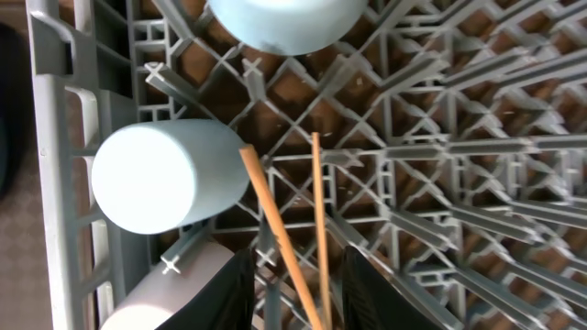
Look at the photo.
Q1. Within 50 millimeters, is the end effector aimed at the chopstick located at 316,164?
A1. Yes

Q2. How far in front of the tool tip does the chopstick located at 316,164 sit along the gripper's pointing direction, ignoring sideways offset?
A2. Close to 130 millimeters.

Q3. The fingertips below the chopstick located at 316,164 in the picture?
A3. Yes.

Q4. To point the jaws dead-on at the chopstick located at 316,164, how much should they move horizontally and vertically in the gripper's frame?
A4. It's 19 millimeters right and 21 millimeters down in the gripper's frame.

